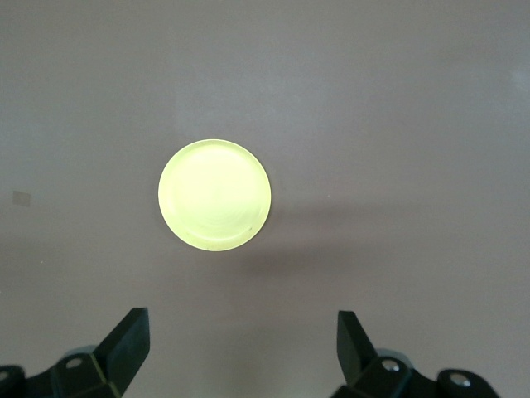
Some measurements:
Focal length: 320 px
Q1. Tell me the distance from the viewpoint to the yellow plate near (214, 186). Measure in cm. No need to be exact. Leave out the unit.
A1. 54

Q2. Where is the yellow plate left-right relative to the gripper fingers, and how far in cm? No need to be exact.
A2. left 7

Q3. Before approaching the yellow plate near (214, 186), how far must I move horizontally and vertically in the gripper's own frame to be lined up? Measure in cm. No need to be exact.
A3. left 7, up 4

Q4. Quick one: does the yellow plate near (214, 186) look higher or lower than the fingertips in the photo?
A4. higher

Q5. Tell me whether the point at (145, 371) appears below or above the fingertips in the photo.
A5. below

